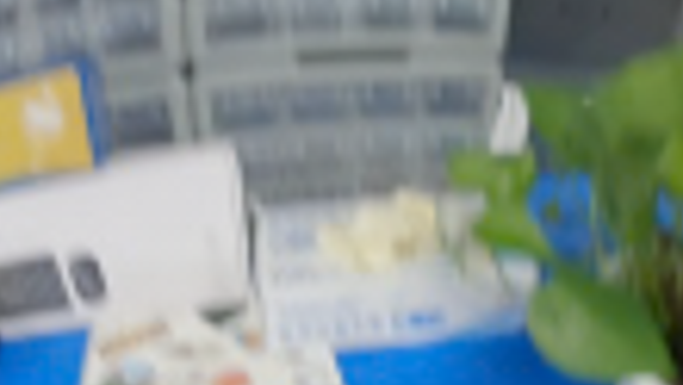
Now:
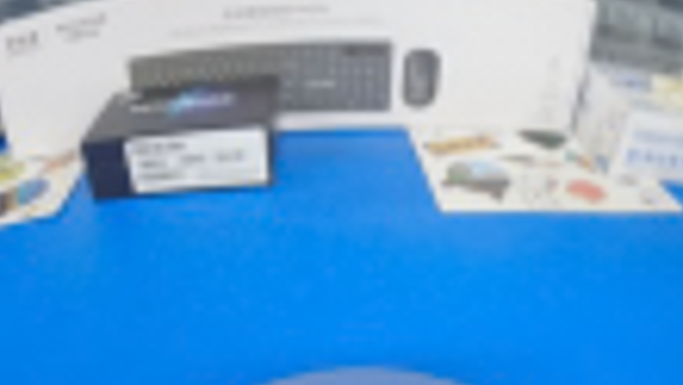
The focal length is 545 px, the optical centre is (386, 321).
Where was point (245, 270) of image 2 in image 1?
out of view
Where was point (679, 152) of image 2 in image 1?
[345, 316]
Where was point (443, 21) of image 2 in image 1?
[90, 222]
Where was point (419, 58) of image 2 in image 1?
[80, 263]
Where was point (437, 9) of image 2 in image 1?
[80, 213]
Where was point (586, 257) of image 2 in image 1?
out of view
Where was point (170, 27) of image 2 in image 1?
out of view
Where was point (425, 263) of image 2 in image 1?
out of view
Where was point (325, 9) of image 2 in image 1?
out of view
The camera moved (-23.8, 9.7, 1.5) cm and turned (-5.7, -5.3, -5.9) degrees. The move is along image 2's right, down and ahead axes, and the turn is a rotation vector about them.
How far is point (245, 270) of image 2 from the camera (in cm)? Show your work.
Match in image 1: out of view, so can't triangulate
Estimated depth ≈ 31.3 cm
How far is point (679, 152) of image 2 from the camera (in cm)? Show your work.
Match in image 1: (345, 316)
Lens distortion: too large to triangulate
Estimated depth ≈ 40.0 cm
